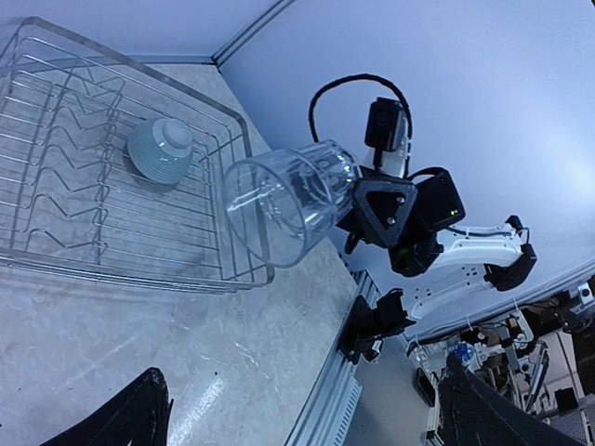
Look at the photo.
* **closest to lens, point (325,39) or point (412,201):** point (412,201)
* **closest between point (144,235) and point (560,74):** point (144,235)
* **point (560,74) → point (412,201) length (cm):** 63.9
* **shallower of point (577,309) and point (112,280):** point (112,280)
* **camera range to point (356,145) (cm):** 79.5
